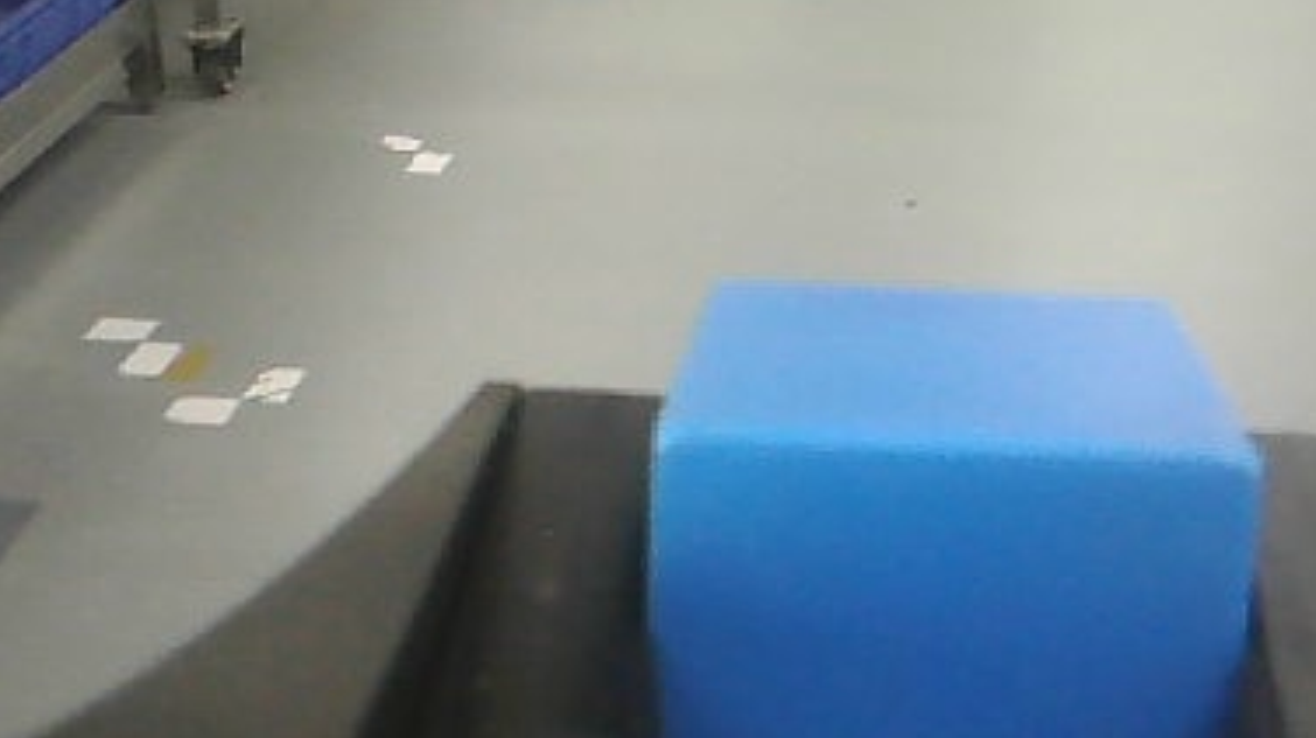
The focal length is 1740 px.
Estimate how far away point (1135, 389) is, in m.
0.10
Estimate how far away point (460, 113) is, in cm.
249.8
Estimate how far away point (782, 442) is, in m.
0.09
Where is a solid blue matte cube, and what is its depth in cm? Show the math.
Position in the image: (957, 519)
Endpoints: (654, 630), (1245, 653)
Size in the image = sqrt((1245 - 654)^2 + (653 - 630)^2) = 591 px
True size ≈ 3.2 cm
Depth = focal length * true size / size in the image = 1740 * 3.2 / 591 = 9.4 cm
